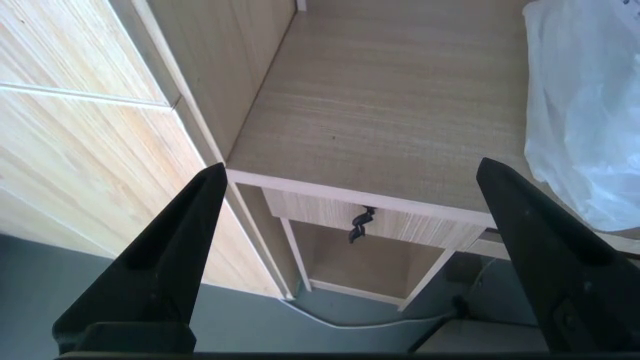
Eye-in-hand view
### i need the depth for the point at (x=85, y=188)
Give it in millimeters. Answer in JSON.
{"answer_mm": 440}

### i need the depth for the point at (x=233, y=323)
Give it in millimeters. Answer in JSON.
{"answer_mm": 886}

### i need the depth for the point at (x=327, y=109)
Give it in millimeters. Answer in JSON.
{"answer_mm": 395}

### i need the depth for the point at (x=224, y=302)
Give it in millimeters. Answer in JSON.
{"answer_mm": 910}

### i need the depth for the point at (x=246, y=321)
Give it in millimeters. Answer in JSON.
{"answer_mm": 886}

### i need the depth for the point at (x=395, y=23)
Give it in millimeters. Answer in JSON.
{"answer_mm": 470}

